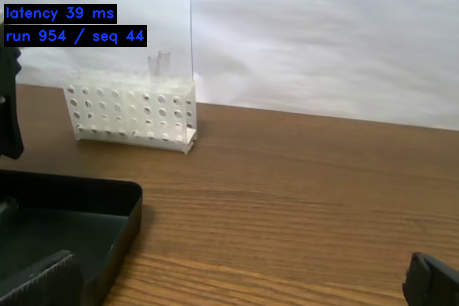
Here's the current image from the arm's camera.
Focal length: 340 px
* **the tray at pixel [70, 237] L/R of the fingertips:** left
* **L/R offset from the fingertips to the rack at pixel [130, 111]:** left: 16.6 cm
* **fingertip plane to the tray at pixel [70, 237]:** 19.1 cm
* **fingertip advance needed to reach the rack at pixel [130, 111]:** 38.2 cm
